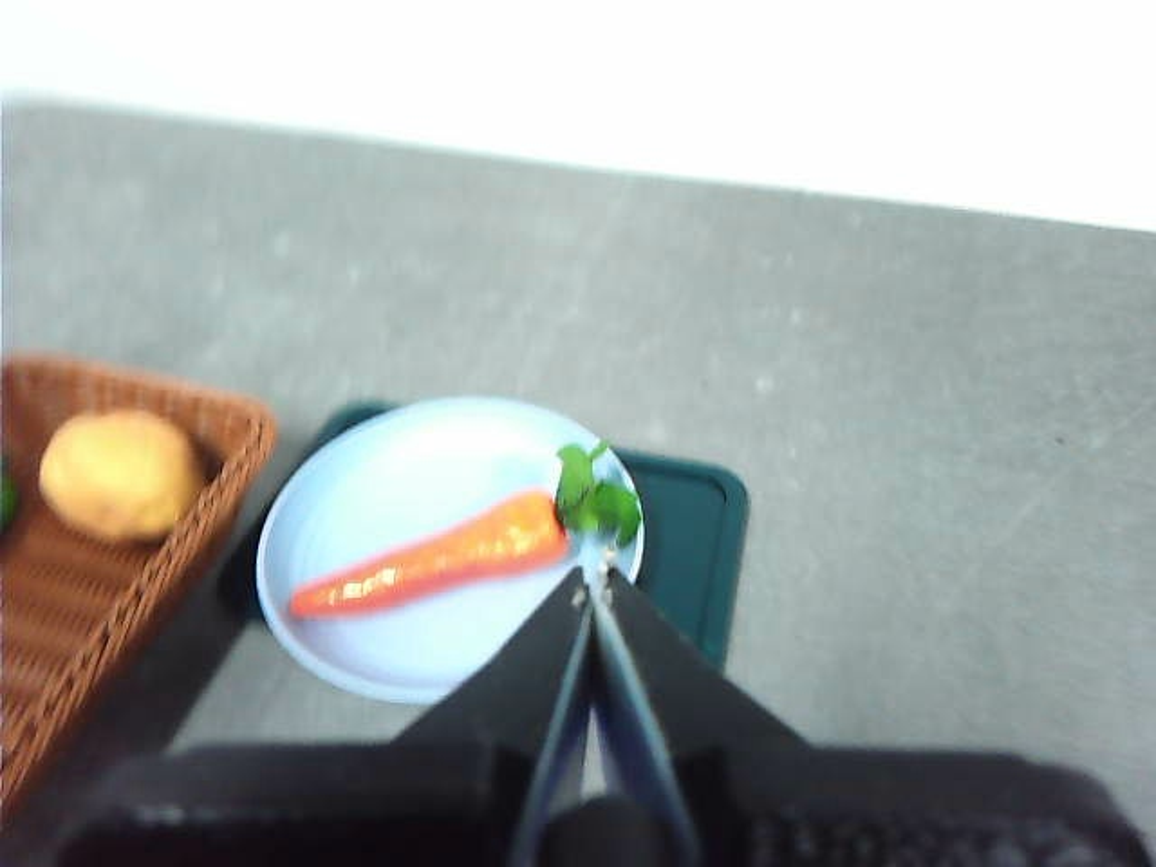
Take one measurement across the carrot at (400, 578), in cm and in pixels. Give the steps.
True span ≈ 13.6 cm
Edges: (298, 617), (557, 520)
Span in the image = sqrt((557 - 298)^2 + (617 - 520)^2) = 277 px
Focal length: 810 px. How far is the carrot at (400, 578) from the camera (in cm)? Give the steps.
Distance from the camera = focal length * true span / span in the image = 810 * 13.6 / 277 = 39.8 cm
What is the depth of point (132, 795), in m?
0.053
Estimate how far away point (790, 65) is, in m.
0.674
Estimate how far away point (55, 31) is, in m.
0.805
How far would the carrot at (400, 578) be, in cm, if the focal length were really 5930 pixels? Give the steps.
Distance from the camera = focal length * true span / span in the image = 5930 * 13.6 / 277 = 291.1 cm
